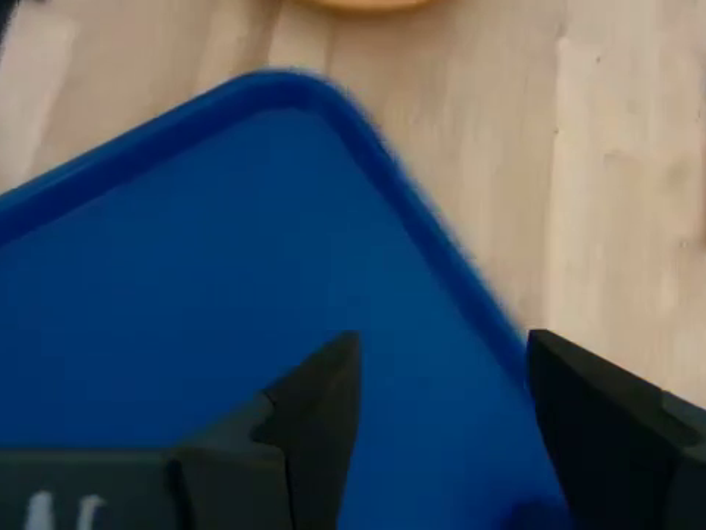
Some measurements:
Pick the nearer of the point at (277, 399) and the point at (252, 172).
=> The point at (277, 399).
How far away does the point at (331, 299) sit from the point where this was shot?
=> 338 mm.
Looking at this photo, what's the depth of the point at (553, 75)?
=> 385 mm.
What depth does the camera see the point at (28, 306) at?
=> 335 mm.
